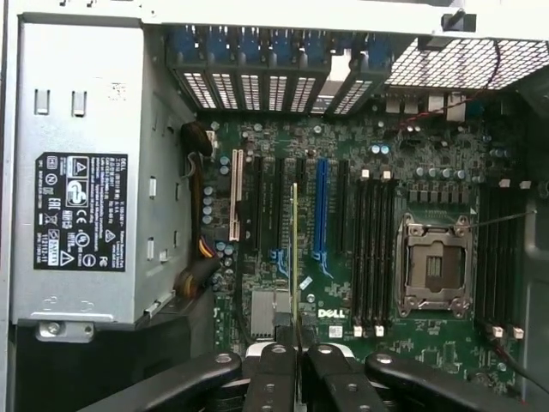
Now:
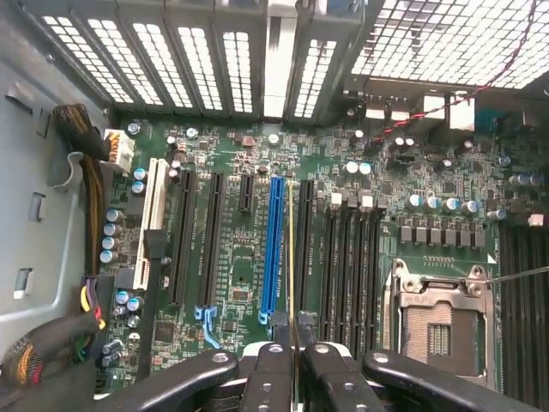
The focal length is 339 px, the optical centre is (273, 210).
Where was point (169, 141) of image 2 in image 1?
[243, 135]
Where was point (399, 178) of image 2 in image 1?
[409, 155]
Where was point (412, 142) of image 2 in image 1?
[419, 129]
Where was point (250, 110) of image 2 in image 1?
[301, 110]
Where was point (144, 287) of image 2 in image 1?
[237, 239]
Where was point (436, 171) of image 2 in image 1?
[436, 148]
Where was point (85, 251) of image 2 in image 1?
[191, 217]
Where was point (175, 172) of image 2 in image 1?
[250, 159]
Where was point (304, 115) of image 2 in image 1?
[340, 112]
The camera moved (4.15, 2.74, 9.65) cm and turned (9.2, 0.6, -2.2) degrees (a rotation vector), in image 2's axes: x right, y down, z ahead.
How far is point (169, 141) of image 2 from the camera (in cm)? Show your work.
In image 1: (243, 135)
Lens distortion: small
With the camera's turn undone = (243, 135) rotated by (-9.2, -0.6, 2.2) degrees = (242, 189)
Disparity in x = 242 - 169 = 73 px
Pixels from centre = 242 - 273 = -31 px
Depth = (focal length * move right - pixels from centre * move ahead) / disparity = (339 * 4.15 - (-31) * 9.65) / 73 = (1406.85 - (-299.15)) / 73 = 1706 / 73 = 23.4 cm
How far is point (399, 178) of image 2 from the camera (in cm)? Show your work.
In image 1: (409, 155)
Lens distortion: small
With the camera's turn undone = (409, 155) rotated by (-9.2, -0.6, 2.2) degrees = (404, 215)
Disparity in y = 215 - 178 = 37 px
Pixels from centre = 215 - 210 = 5 px
Depth = (focal length * move down - pixels from centre * move ahead) / disparity = (339 * 2.74 - 5 * 9.65) / 37 = (928.86 - 48.25) / 37 = 880.61 / 37 = 23.8 cm
